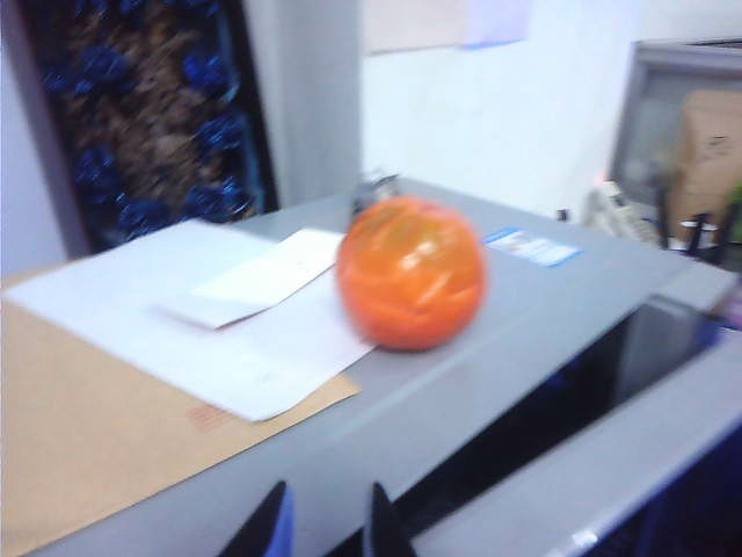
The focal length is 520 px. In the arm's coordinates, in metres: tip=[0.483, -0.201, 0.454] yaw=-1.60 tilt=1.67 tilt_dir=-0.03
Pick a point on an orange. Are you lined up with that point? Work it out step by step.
Orange: at (408, 273)
Where the gripper would land if lowered vertically: below the image
Offset right in the image ≈ 0.019 m
Offset up in the image ≈ 0.140 m
Image right, in the arm's axes = (cos(yaw), sin(yaw)) = (cos(-1.60), sin(-1.60)) = (-0.029, -1.000)
Image up, in the arm's axes = (-sin(yaw), cos(yaw)) = (1.000, -0.029)
Move = offset right × image right + offset up × image up = 0.019 × (-0.029, -1.000) + 0.140 × (1.000, -0.029) = (0.139, -0.023) m
Goal = tip + move = (0.483, -0.201) + (0.139, -0.023) = (0.622, -0.224) m
Distance to move = √(0.139² + (-0.023)²) = 0.141 m
Lined up (within 0.02 m)? 0.141 ≥ 0.02, so no
